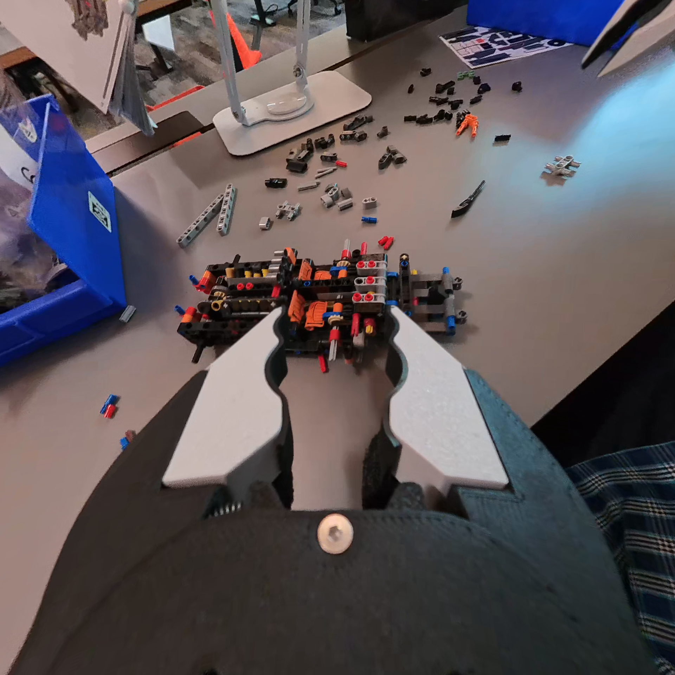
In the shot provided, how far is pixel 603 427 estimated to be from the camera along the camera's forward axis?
18.8 centimetres

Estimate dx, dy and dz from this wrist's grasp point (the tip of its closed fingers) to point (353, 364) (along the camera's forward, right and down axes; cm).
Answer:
(6.7, 1.2, 3.6)

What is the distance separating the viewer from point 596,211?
25.5 centimetres

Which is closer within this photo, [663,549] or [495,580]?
[495,580]

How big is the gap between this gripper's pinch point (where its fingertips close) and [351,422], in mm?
88

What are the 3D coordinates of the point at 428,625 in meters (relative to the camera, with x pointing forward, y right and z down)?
(0.040, 0.013, 0.040)

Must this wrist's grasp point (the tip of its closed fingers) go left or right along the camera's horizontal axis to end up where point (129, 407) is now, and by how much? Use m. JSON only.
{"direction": "left", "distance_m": 0.168}

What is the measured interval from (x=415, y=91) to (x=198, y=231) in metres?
0.375

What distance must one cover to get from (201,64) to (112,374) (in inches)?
161.14

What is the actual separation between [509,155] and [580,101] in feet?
0.445

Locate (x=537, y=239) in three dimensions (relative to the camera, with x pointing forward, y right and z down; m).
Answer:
(0.250, 0.177, -0.086)

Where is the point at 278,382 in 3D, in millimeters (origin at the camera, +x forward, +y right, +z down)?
(107, -22, 17)

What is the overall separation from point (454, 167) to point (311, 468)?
0.340 meters

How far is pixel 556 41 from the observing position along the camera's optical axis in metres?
0.423

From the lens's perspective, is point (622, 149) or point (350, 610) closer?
point (350, 610)

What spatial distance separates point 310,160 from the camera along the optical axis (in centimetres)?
36.9

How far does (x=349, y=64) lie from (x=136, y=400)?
623 millimetres

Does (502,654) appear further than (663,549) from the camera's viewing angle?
No

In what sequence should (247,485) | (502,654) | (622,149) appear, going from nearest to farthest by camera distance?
(502,654)
(247,485)
(622,149)

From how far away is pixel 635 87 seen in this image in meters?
0.338

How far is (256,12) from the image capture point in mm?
3380

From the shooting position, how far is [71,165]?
0.980 feet

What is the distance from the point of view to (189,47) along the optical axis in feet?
10.636

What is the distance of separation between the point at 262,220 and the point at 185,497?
30.3 cm

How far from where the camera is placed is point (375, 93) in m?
0.431

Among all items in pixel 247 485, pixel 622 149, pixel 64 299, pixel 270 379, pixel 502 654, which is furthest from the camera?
pixel 622 149

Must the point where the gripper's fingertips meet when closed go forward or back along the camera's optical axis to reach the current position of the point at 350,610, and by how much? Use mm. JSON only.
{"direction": "back", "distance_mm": 111}
